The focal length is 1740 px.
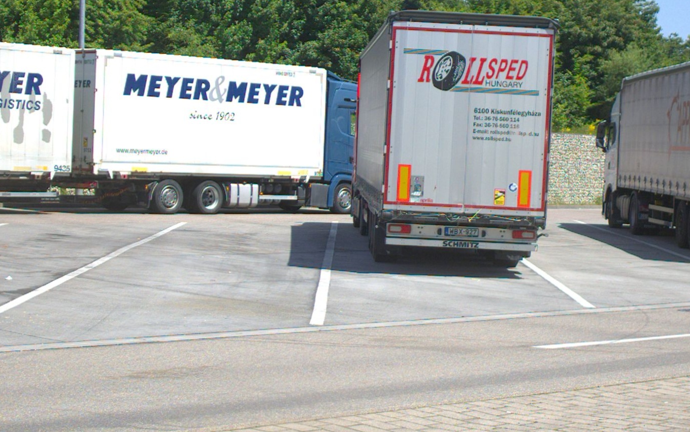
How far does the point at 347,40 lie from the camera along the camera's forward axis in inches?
2316

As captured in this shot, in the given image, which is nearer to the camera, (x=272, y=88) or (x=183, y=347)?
(x=183, y=347)

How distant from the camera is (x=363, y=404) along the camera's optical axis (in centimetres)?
1181

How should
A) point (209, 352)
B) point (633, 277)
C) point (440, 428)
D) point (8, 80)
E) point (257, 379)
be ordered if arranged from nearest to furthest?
point (440, 428) < point (257, 379) < point (209, 352) < point (633, 277) < point (8, 80)

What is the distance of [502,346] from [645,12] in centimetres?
5636

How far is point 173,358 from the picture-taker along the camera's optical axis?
1515 cm

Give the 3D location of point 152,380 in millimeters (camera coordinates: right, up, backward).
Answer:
(-1463, -1242, -13245)

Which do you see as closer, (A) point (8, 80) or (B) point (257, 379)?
(B) point (257, 379)

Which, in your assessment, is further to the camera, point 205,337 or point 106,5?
point 106,5

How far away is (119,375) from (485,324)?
6665 mm

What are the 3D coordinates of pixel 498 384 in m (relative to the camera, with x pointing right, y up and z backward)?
(1.16, -1.26, -13.14)

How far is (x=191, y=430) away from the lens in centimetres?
1036

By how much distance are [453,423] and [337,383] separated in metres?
3.08

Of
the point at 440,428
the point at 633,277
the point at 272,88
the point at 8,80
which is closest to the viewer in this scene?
the point at 440,428

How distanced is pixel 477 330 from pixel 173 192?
86.9ft

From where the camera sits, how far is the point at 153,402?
11809mm

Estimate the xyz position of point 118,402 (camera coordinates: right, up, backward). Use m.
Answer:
(-1.54, -1.26, -11.86)

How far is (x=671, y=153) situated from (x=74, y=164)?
14.2m

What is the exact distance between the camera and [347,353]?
15697 mm

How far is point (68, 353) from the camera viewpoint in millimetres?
15531

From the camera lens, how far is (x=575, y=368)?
14340mm

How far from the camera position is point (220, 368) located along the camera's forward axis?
14.3m

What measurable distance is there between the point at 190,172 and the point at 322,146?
4.68 meters
